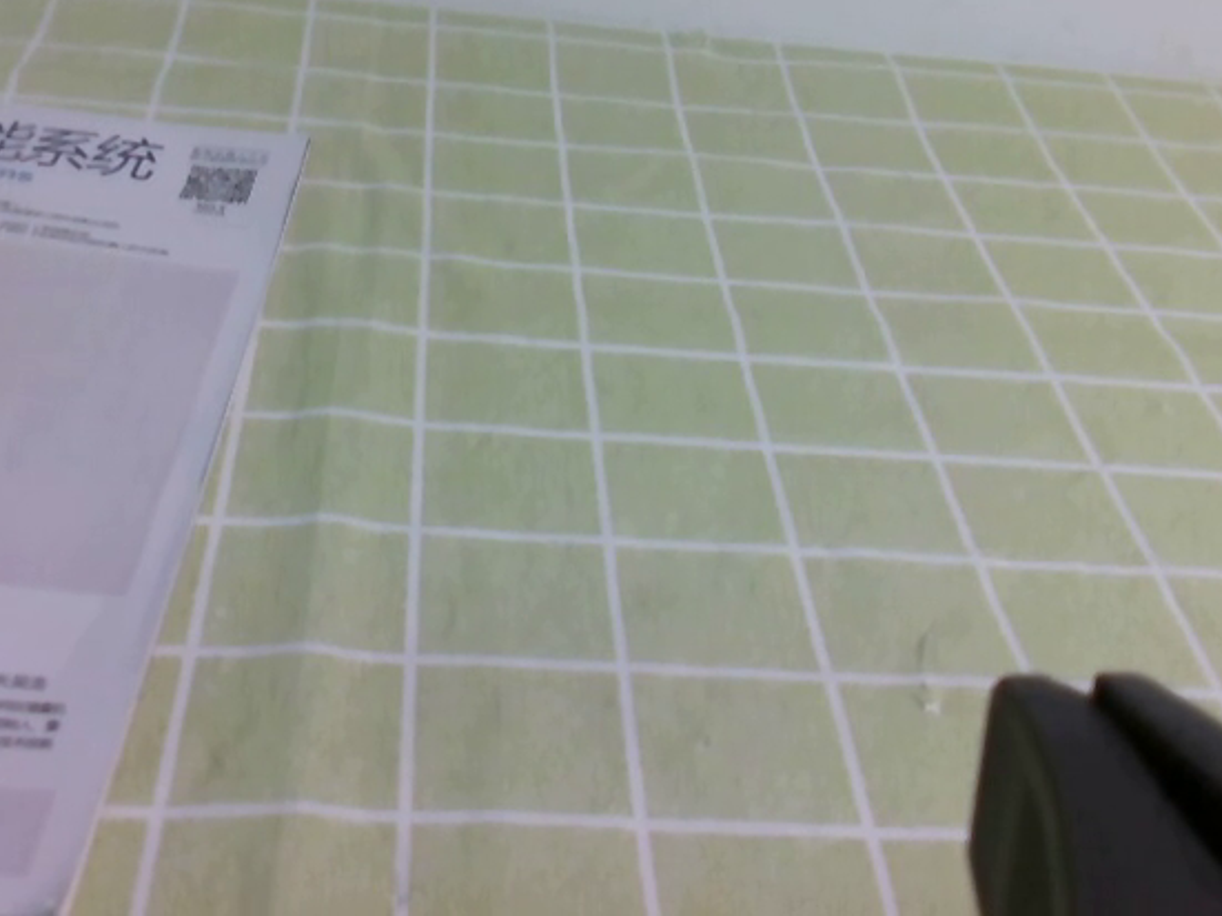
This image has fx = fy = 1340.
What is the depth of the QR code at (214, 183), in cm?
42.0
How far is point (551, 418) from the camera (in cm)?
37.9
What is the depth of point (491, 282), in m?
0.425
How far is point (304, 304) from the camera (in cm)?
40.2
